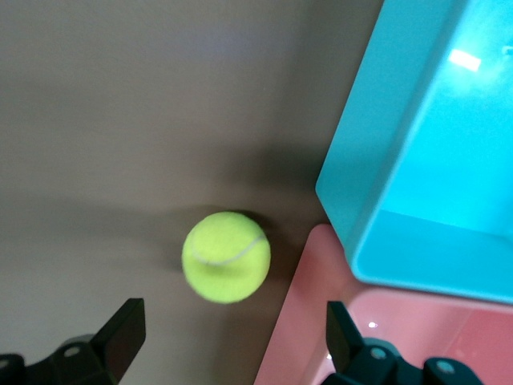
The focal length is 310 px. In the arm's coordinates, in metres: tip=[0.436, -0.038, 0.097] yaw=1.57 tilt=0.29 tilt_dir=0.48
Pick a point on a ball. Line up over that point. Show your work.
Ball: pixel (226, 257)
Where the gripper would land: (230, 252)
Error right in the picture ≈ -0.003 m
Error up in the picture ≈ -0.004 m
Picture right, in the arm's axes = (cos(yaw), sin(yaw)) = (cos(1.57), sin(1.57)) = (0.001, 1.000)
Picture up, in the arm's axes = (-sin(yaw), cos(yaw)) = (-1.000, 0.001)
Move = error right × picture right + error up × picture up = -0.003 × (0.001, 1.000) + (-0.004) × (-1.000, 0.001) = (0.004, -0.003) m
Goal = tip + move = (0.436, -0.038) + (0.004, -0.003) = (0.440, -0.041) m
Length of the move = √(0.004² + (-0.003)²) = 0.005 m
Lined up already (within 0.02 m)? 0.005 < 0.02, so yes
